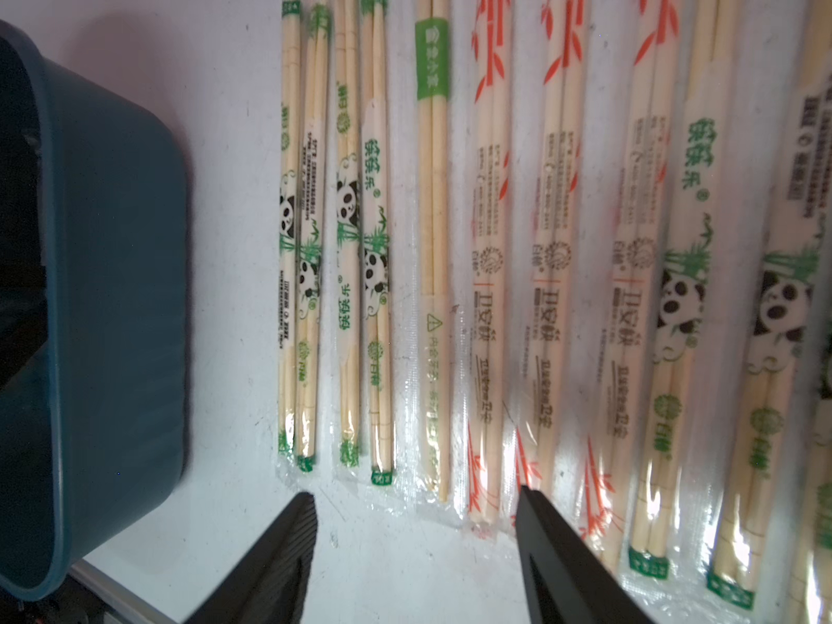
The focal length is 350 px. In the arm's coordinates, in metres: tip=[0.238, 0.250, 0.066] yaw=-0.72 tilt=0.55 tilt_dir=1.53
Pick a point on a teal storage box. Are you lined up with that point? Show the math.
Teal storage box: pixel (61, 456)
Spot straight below the gripper: (471, 441)
Error right in the image ≈ -0.158 m
Error up in the image ≈ -0.008 m
Image right, in the arm's axes = (cos(yaw), sin(yaw)) = (cos(-0.72), sin(-0.72)) = (0.752, -0.659)
Image up, in the arm's axes = (-sin(yaw), cos(yaw)) = (0.659, 0.752)
Move = error right × image right + error up × image up = -0.158 × (0.752, -0.659) + (-0.008) × (0.659, 0.752) = (-0.124, 0.098) m
New position = tip + move = (0.238, 0.250) + (-0.124, 0.098) = (0.114, 0.348) m
Distance to move = √((-0.124)² + 0.098²) = 0.158 m
Lined up (within 0.02 m)? 0.158 ≥ 0.02, so no
